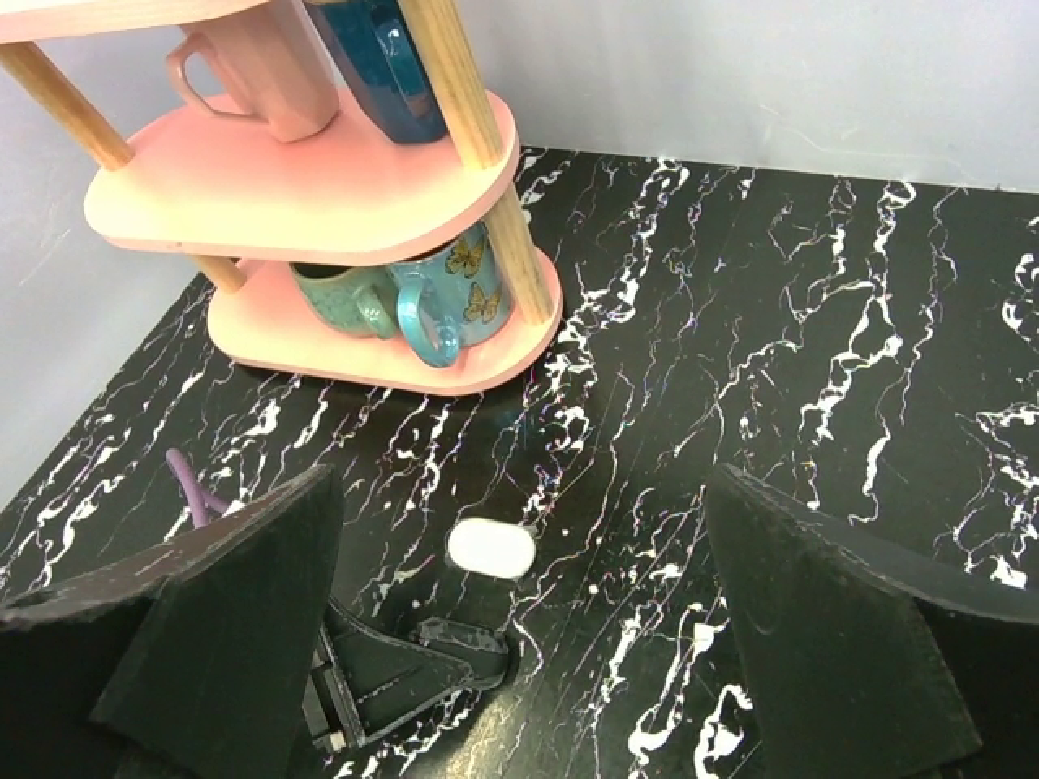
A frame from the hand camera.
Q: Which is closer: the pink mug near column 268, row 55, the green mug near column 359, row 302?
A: The pink mug
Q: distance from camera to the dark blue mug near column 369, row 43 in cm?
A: About 37.8 centimeters
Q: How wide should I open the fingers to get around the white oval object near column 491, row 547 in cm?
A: About 3.9 centimeters
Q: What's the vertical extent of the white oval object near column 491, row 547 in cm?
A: About 2.2 centimeters
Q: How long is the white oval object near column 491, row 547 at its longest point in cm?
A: About 7.0 centimeters
